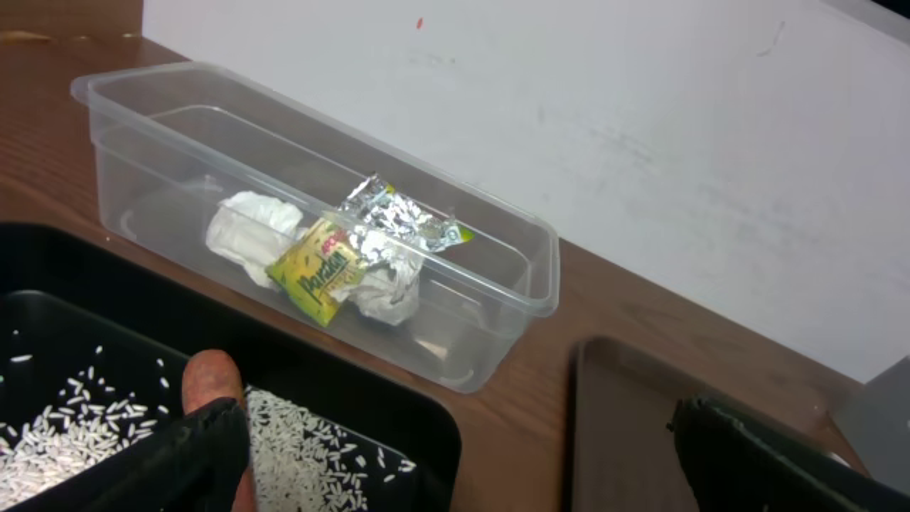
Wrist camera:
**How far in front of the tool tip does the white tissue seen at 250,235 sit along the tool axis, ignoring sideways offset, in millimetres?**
approx. 194 mm

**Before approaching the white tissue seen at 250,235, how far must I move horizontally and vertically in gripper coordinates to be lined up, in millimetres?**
left 130 mm, down 43 mm

